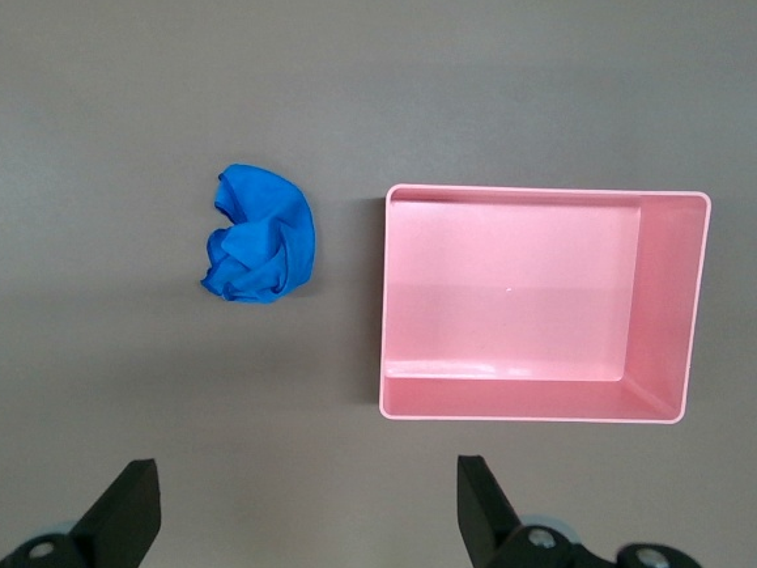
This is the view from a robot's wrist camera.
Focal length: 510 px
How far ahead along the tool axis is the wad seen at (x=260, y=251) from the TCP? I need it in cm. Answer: Approx. 40.9 cm.
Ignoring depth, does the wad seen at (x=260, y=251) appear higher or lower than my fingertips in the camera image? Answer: Higher.
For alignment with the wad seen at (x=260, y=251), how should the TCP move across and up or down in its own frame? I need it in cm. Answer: 7.5 cm left, 4.6 cm up.
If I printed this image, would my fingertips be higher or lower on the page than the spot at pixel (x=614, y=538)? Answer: Higher.
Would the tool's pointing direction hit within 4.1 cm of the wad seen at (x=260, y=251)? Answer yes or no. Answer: No.
